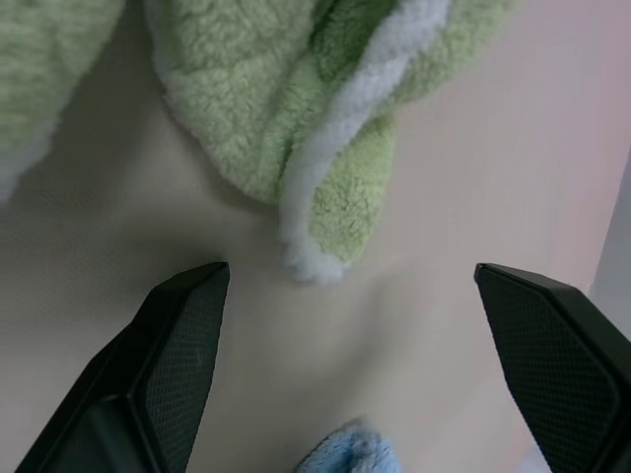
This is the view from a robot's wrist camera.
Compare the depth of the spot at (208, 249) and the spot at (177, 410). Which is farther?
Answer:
The more distant is the spot at (208, 249).
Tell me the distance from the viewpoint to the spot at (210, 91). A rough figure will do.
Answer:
The depth is 64 millimeters.
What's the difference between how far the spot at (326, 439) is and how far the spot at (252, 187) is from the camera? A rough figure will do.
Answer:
Around 66 millimeters, I think.
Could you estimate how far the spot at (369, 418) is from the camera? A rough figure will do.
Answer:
Estimated at 163 millimeters.
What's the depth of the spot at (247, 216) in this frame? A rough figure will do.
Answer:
94 millimeters, roughly.
